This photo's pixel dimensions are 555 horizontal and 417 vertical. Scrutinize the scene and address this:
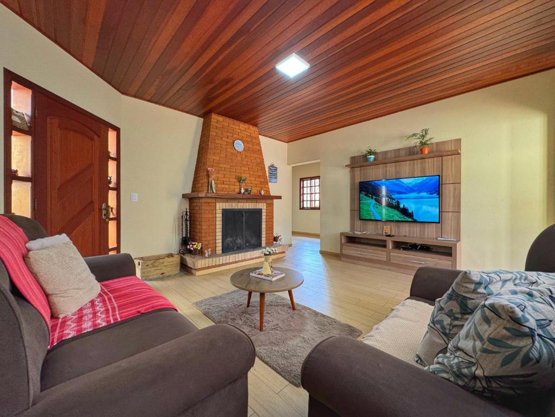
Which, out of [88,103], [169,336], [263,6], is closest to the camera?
[169,336]

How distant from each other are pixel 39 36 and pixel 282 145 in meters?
4.27

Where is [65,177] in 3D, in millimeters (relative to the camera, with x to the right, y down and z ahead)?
(-2153, -311, 2338)

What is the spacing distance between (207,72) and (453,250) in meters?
3.89

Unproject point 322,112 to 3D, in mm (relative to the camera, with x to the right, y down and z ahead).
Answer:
(766, -1619, 3891)

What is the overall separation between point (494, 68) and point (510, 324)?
345 cm

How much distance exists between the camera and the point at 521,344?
1.68ft

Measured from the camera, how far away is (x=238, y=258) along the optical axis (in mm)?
3920

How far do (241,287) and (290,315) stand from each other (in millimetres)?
605

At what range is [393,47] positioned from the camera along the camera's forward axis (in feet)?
7.31

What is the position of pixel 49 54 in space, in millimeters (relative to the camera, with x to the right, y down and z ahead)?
(-2093, -1413, 2105)

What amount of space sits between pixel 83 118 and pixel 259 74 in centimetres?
201

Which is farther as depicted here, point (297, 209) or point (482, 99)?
point (297, 209)

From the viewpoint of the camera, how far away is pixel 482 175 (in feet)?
10.3

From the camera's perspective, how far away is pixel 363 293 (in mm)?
2709

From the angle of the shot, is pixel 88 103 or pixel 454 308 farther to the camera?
pixel 88 103

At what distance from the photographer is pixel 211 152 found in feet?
12.8

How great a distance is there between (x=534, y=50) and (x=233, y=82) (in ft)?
10.6

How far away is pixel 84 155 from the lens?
255cm

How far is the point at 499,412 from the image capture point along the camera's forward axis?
21.2 inches

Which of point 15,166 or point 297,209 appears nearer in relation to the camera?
point 15,166

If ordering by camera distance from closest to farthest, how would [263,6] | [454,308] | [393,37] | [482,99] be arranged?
[454,308] < [263,6] < [393,37] < [482,99]

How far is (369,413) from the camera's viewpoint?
0.58 metres
